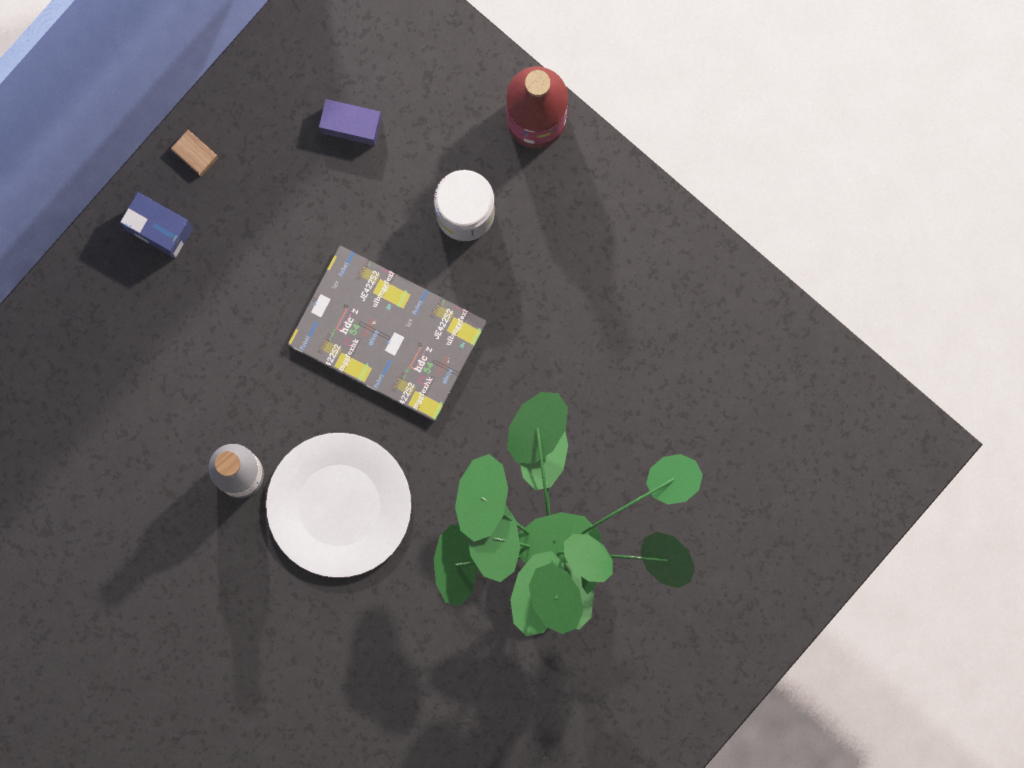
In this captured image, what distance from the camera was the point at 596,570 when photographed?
15.796ft

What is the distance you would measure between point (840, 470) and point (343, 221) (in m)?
0.708

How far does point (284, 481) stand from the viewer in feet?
16.842

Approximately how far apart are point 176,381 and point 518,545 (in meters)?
0.547

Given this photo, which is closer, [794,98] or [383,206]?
[383,206]

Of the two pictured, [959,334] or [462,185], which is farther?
[959,334]

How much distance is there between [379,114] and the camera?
512.8cm

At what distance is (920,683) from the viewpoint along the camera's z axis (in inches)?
231.71

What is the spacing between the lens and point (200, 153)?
202.96 inches

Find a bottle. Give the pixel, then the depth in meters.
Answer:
(536, 107), 4.955 meters

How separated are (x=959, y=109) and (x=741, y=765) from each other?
39.89 inches

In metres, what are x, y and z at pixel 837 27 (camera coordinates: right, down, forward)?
(0.479, -0.525, 5.963)

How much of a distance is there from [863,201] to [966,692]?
0.733 metres

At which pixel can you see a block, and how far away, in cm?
(350, 122), 512.8 cm

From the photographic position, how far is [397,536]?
5125 mm

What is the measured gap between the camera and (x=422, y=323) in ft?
16.865

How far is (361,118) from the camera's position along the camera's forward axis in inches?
201.89

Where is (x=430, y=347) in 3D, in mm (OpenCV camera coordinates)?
(-103, -46, 5138)
